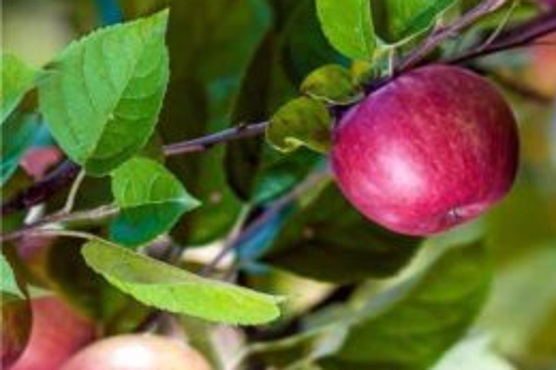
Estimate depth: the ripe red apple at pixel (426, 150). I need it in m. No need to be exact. Roughly 0.87 metres
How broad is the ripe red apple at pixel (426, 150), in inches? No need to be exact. Roughly 3 inches
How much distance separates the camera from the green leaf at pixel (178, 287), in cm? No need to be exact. Roughly 82 centimetres
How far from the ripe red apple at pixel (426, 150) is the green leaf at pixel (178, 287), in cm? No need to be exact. Roughly 10 centimetres
